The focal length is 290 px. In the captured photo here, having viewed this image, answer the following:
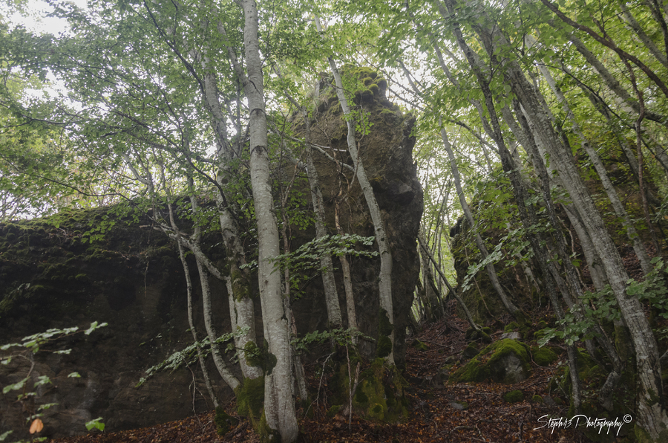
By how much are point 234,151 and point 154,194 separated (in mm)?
2067

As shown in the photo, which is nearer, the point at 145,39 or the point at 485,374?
the point at 145,39

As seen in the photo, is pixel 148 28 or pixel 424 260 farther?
pixel 424 260

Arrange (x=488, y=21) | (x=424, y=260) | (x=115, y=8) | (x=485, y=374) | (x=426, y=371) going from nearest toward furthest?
(x=488, y=21) → (x=115, y=8) → (x=485, y=374) → (x=426, y=371) → (x=424, y=260)

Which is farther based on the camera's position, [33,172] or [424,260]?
[424,260]

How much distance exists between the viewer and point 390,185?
9.58m

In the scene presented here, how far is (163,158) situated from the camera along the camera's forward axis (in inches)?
299

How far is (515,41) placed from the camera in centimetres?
408

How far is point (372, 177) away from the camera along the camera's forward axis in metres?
9.68

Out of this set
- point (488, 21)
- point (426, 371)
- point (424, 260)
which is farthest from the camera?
point (424, 260)

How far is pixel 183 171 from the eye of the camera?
5.99 metres

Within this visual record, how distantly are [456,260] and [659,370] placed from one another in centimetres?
1181

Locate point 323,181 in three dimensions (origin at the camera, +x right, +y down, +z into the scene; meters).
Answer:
(-0.34, -1.36, 9.90)

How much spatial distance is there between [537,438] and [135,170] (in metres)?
10.4

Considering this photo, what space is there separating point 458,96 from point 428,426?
605 cm

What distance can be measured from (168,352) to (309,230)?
15.4 ft

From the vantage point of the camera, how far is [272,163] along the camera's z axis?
26.1 ft

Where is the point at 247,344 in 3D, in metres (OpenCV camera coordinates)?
(-1.49, 2.12, 4.98)

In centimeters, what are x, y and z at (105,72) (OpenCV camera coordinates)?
(-480, -313, 607)

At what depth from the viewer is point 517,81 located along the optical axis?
4.40 metres

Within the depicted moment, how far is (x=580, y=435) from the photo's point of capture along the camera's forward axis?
4.18m

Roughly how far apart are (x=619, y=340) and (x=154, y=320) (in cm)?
933

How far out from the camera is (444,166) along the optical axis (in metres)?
13.3
